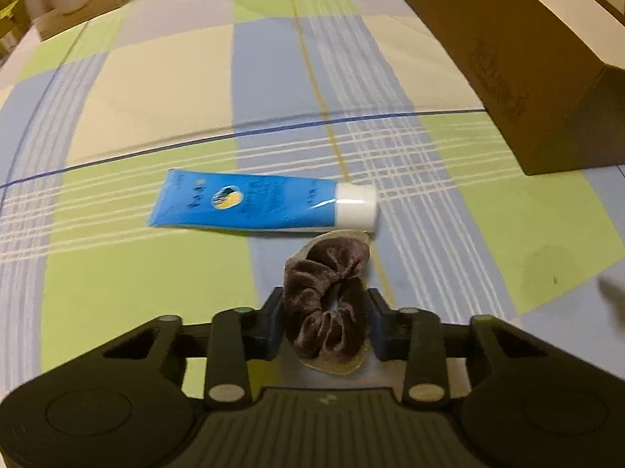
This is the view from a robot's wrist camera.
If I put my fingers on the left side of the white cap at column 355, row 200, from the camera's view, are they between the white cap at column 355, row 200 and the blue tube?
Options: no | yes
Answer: yes
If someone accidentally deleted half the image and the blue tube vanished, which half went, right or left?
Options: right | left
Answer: left
